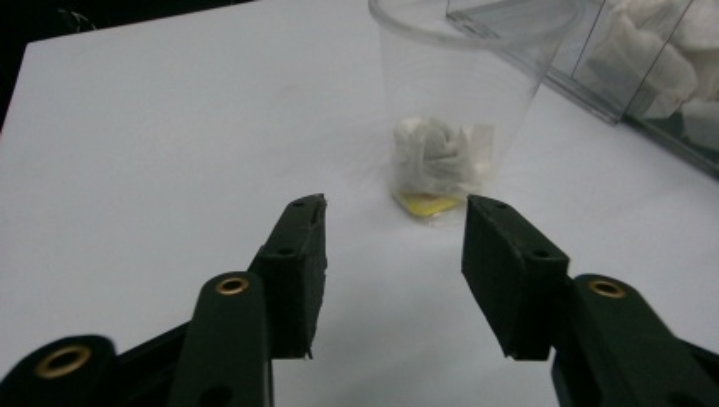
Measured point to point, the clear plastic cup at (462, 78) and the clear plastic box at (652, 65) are 15cm apart.
